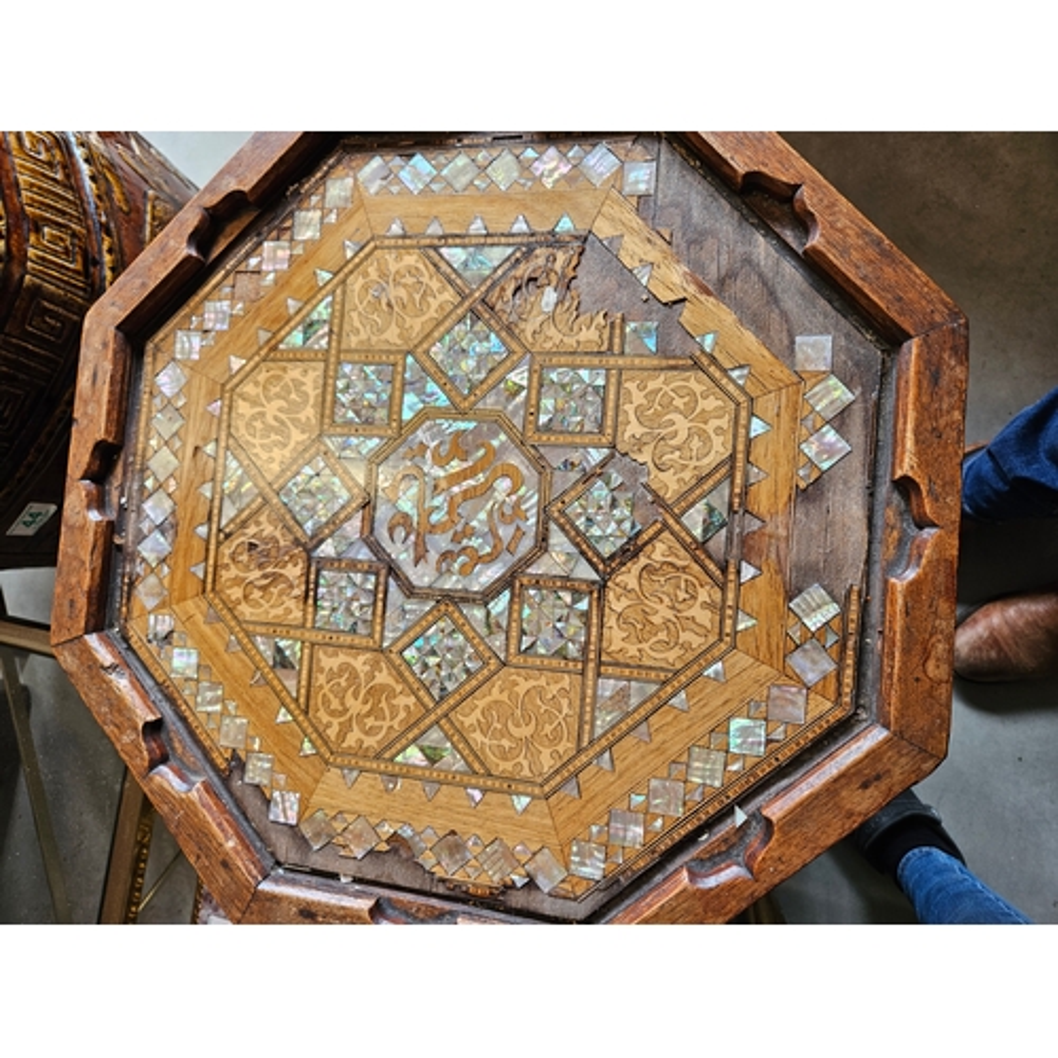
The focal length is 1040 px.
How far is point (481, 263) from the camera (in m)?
0.565
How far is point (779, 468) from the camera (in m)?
0.526
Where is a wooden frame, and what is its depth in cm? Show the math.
Location: (775, 807)
Edge pixels: (58, 578), (953, 540)
Size in the image = sqrt((953 - 58)**2 + (578 - 540)**2) = 896 px
Actual size ~ 45.0 cm
Distance = focal length * actual size / size in the image = 1040 * 45.0 / 896 = 52.2 cm
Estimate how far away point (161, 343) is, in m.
0.605
